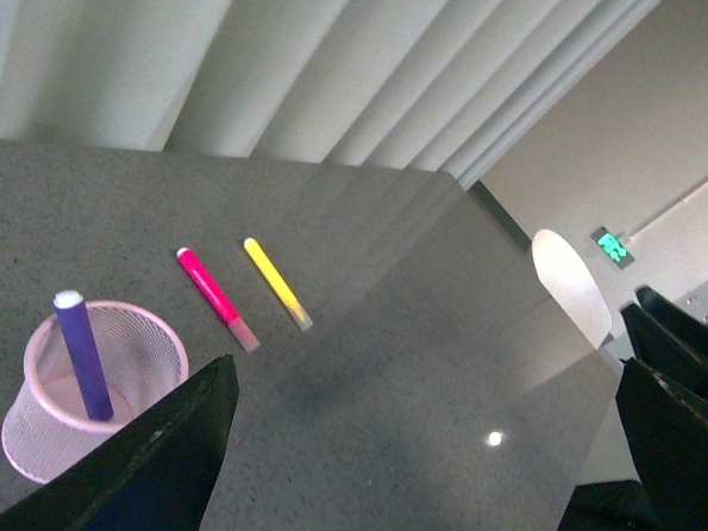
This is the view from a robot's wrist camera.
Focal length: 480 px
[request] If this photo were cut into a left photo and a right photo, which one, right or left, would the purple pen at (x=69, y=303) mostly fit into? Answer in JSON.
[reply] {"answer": "left"}
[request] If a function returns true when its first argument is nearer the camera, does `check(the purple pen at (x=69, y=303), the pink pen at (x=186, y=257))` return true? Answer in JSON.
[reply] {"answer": "yes"}
